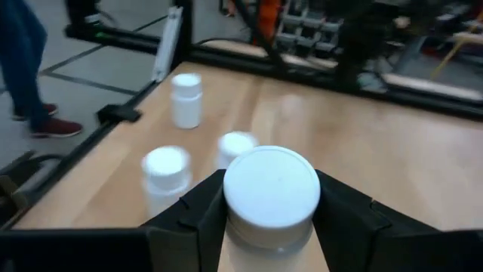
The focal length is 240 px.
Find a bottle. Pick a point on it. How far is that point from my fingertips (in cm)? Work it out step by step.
Where the fingertips would meet: pixel (266, 179), depth ~ 10.9 cm
Bottle: pixel (186, 94), depth ~ 31.8 cm
Ahead = object depth - fingertip depth = 31.8 - 10.9 = 20.9 cm
Right of the fingertips ~ -8.3 cm
Down from the fingertips ~ -7.5 cm
Total distance = sqrt(ahead**2 + right**2 + down**2) = sqrt(20.9**2 + (-8.3)**2 + (-7.5)**2) = 23.7 cm
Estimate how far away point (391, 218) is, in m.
0.06
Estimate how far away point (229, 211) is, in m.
0.09
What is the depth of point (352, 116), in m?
0.45
